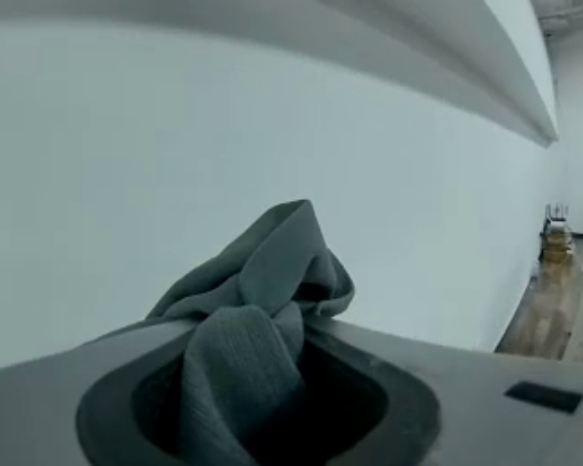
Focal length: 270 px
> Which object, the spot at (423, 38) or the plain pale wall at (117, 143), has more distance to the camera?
spot at (423, 38)
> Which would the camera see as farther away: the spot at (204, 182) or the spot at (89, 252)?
spot at (204, 182)
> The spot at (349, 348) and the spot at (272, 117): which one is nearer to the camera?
spot at (349, 348)
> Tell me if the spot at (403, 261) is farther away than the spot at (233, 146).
Yep
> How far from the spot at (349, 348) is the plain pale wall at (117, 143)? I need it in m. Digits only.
0.225
